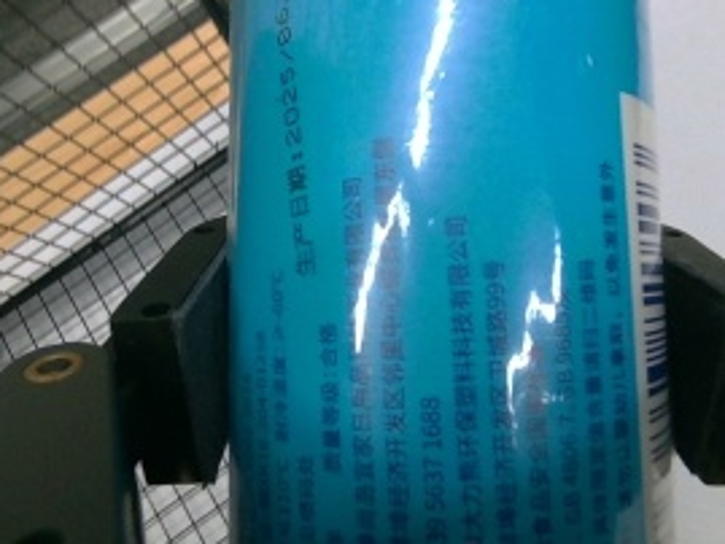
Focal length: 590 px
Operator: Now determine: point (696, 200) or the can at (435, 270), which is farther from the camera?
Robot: point (696, 200)
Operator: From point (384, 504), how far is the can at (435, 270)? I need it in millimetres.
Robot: 27
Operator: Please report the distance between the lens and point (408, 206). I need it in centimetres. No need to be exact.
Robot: 7
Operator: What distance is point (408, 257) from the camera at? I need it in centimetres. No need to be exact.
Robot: 7
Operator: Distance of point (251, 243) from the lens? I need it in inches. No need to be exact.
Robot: 3
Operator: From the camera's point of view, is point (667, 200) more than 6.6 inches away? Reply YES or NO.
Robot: YES
